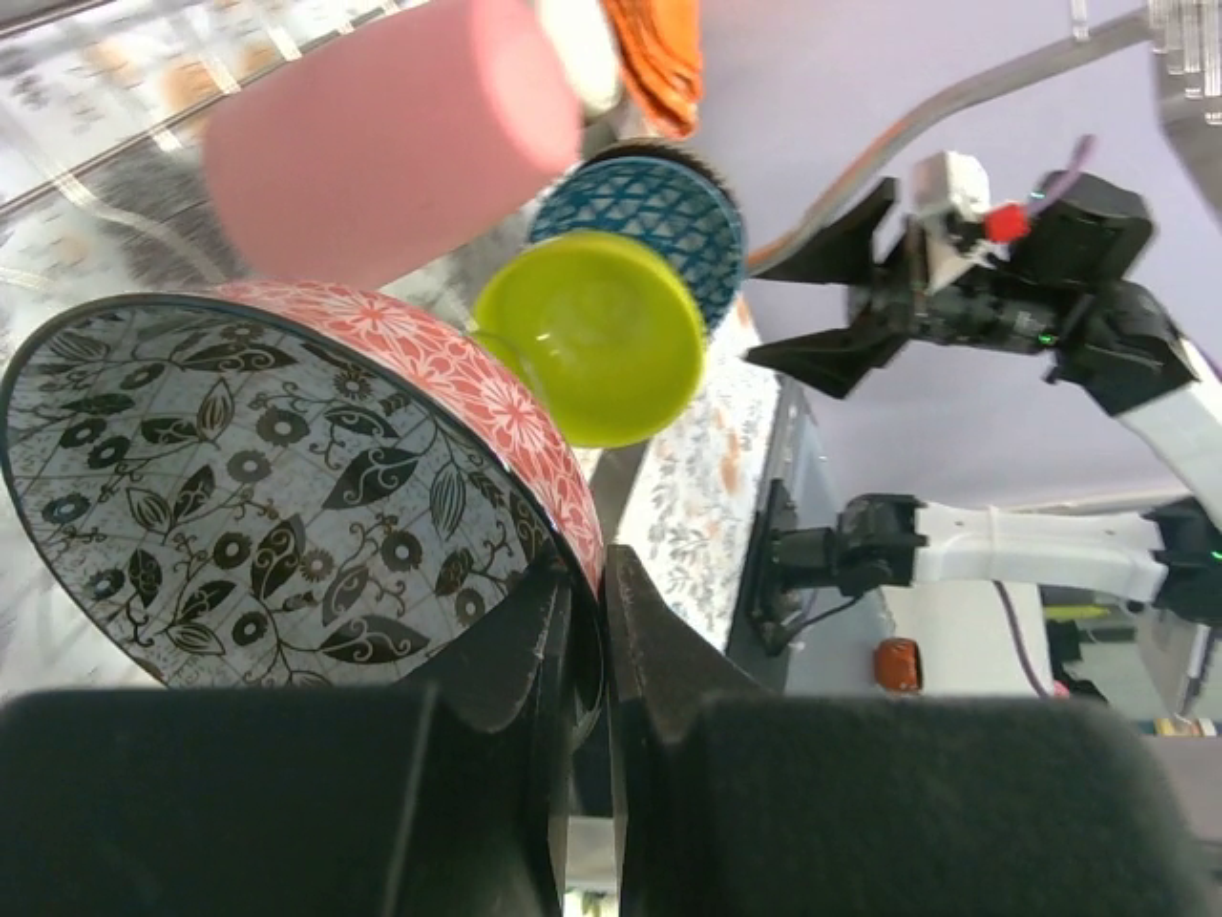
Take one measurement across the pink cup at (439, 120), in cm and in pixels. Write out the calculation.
Actual size ≈ 12.6 cm
Edges: (226, 232), (558, 59)
Size in pixels = √((558 - 226)² + (232 - 59)²) = 374 px
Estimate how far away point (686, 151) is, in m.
0.39
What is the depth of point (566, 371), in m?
0.39
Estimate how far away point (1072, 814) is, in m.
0.03
